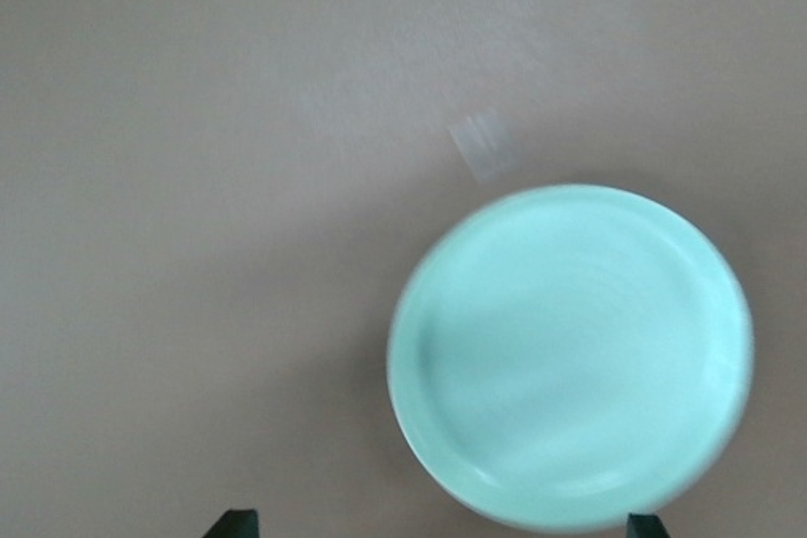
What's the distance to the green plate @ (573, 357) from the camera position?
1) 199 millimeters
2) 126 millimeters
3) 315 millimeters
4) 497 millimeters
3
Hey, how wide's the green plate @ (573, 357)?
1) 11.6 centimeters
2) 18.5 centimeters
2
